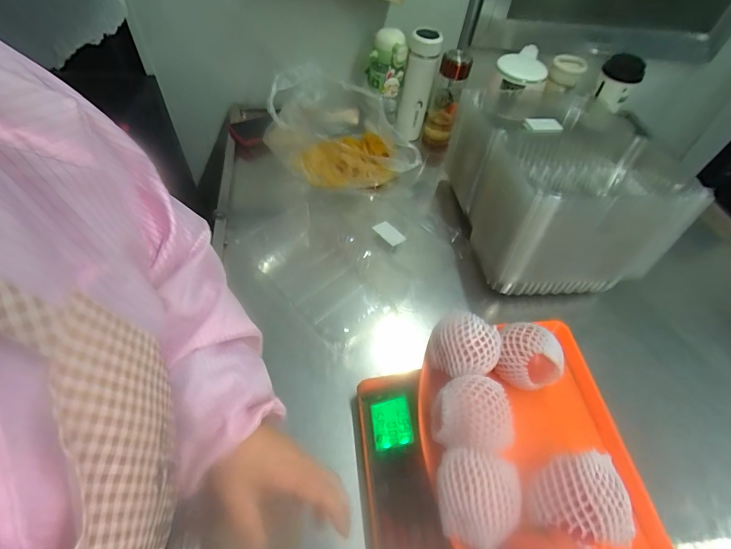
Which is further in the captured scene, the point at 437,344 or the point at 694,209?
the point at 694,209

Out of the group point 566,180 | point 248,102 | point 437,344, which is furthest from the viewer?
point 248,102

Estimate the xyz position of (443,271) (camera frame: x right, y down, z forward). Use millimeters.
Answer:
(149, -5, 718)

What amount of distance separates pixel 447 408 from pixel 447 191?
57.0cm

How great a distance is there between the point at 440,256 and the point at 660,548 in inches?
19.60

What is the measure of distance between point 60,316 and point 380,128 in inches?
28.84

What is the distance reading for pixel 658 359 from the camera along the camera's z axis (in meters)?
0.61

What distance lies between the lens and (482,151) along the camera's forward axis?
669 mm

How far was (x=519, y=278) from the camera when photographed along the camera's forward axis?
0.61m

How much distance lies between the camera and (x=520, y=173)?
54.5 centimetres

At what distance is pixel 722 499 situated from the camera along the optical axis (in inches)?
20.20

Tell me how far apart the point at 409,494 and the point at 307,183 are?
2.009 feet

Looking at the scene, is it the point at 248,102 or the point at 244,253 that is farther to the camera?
the point at 248,102

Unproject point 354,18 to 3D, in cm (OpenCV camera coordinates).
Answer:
(-2.3, -51.9, 76.2)

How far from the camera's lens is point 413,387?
486 millimetres

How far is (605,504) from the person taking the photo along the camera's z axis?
330 millimetres

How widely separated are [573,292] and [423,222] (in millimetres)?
306

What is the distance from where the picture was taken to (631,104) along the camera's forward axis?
1.02 metres

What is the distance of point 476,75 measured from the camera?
3.136ft

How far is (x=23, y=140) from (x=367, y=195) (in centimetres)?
66.1

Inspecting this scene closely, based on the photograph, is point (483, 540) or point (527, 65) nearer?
point (483, 540)

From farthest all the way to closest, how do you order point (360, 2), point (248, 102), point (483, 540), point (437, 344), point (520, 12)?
point (520, 12)
point (248, 102)
point (360, 2)
point (437, 344)
point (483, 540)

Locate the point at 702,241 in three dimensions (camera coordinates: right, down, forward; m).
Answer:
(0.916, -0.090, 1.024)
